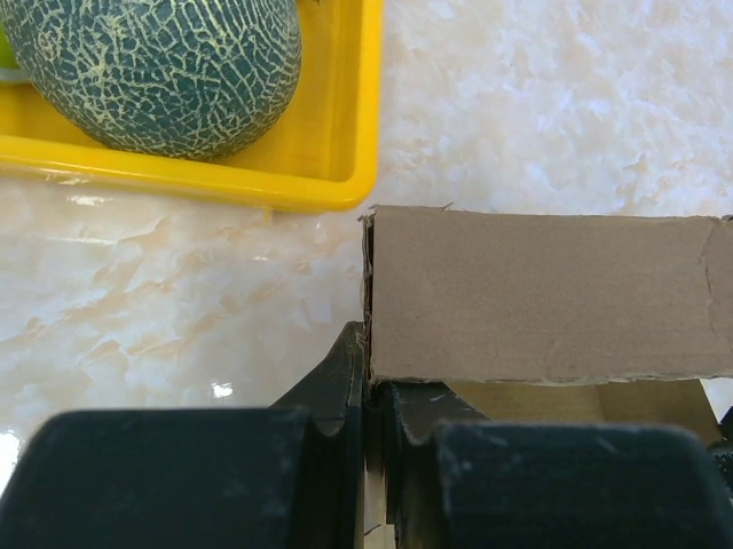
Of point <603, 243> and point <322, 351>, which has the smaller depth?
Point <603, 243>.
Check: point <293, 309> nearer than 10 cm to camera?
No.
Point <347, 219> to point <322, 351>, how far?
8.2 cm.
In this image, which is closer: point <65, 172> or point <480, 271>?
Point <480, 271>.
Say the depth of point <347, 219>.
27.4 cm.
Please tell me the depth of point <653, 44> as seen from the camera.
38.0 cm.
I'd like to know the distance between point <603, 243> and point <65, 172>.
20.4 cm.
